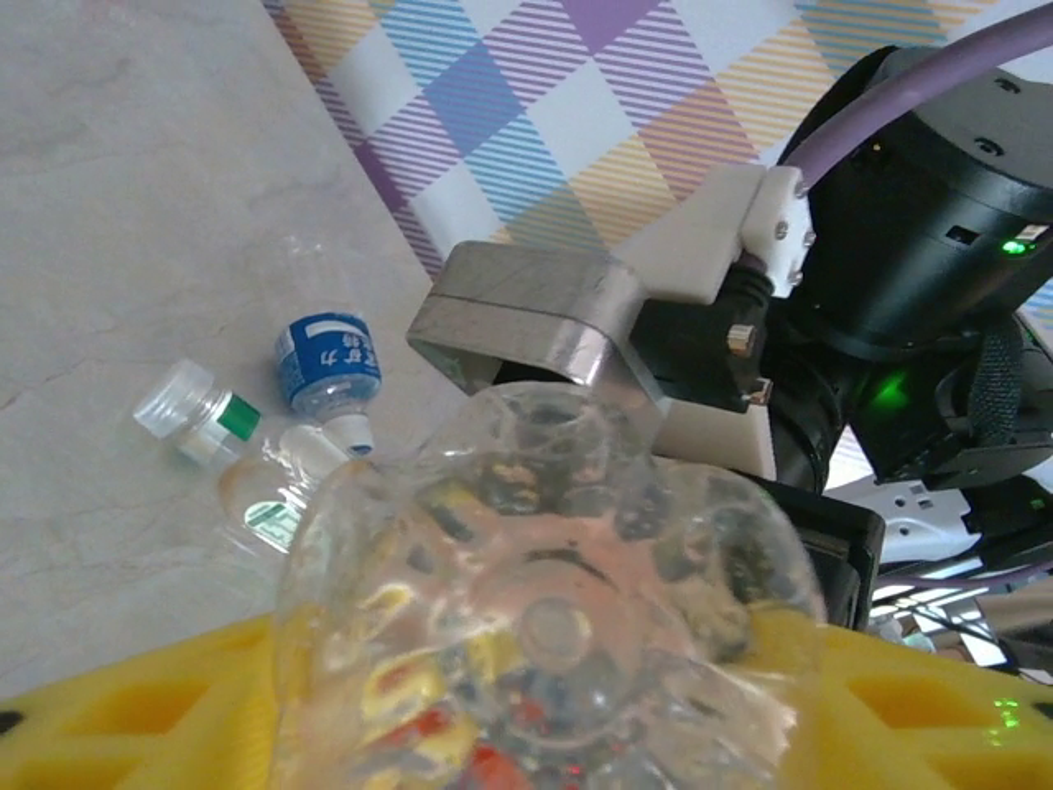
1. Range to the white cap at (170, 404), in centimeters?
~31.7 centimeters
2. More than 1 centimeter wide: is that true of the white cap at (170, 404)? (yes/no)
yes
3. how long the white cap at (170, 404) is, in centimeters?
~3.9 centimeters
